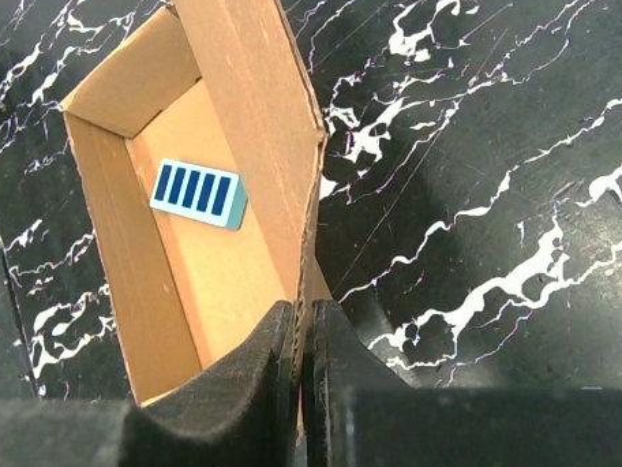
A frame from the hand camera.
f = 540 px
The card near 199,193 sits 29.5 centimetres from the camera.
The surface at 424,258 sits 24.7 centimetres from the camera.
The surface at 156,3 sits 36.2 centimetres from the camera.
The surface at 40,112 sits 40.6 centimetres from the camera.
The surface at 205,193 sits 29.3 centimetres from the camera.
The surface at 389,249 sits 25.6 centimetres from the camera.
